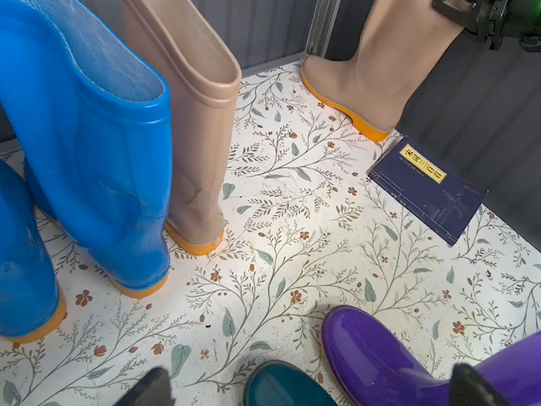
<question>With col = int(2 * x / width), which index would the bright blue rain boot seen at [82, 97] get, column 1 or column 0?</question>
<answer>Column 0.</answer>
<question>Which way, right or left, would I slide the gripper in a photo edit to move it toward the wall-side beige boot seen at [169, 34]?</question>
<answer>Left.</answer>
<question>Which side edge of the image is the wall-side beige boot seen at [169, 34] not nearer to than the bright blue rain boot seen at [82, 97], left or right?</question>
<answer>Left.</answer>
